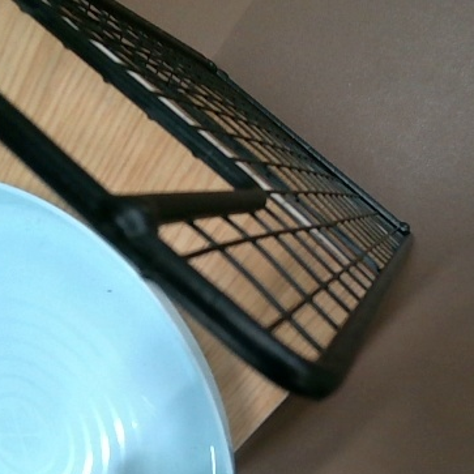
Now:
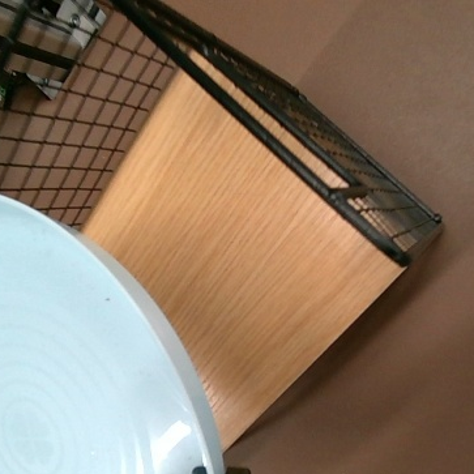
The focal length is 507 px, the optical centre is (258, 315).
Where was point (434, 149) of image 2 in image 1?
[395, 137]
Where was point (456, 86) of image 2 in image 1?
[421, 53]
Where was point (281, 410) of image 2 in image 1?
hidden
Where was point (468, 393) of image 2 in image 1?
[451, 452]
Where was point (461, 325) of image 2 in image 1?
[439, 366]
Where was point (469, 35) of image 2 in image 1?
out of view
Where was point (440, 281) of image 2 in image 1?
[410, 309]
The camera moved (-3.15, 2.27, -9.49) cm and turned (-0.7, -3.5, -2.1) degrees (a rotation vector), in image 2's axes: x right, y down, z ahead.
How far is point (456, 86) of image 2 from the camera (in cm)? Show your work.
In image 1: (421, 53)
Lens distortion: small
Corrected for the turn = (421, 53) rotated by (0.7, 3.5, 2.1) degrees = (467, 46)
Disparity in y = 46 - 86 = -40 px
Pixels from centre = 46 - 315 = -269 px
Depth = (focal length × move down - pixels from centre × move ahead) / disparity = (507 × 2.27 - (-269) × (-9.49)) / (-40) = (1150.89 - 2552.81) / (-40) = -1401.92 / (-40) = 35.0 cm
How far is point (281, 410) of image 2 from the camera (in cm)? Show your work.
In image 1: hidden, so can't triangulate
Estimated depth ≈ 45.8 cm
